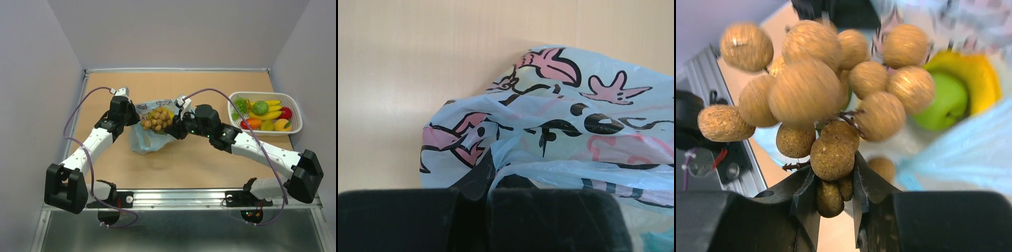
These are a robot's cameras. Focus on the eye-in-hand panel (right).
Input: depth from camera for the surface at <700, 139>
A) 0.354 metres
B) 0.580 metres
Output: A)
Input: i need the depth for the surface at <703, 150>
A) 0.454 metres
B) 0.650 metres
Output: A)
Input: Need depth of the surface at <812, 197> from the camera.
A) 0.038 metres
B) 0.060 metres
C) 0.151 metres
D) 0.095 metres
Output: D)
Input: Guess how far the surface at <876, 127> is from the lens.
A) 0.077 metres
B) 0.155 metres
C) 0.054 metres
D) 0.109 metres
Output: D)
Input: Estimate the distance from the camera to the surface at <960, 231>.
A) 0.031 metres
B) 0.049 metres
Output: A)
Input: The surface at <960, 231> is how far from the surface at <811, 38>?
A) 0.022 metres
B) 0.044 metres
C) 0.088 metres
Output: C)
Input: How far into the scene is the surface at <811, 38>, counting from the camera?
A) 0.064 metres
B) 0.136 metres
C) 0.093 metres
D) 0.198 metres
Output: C)
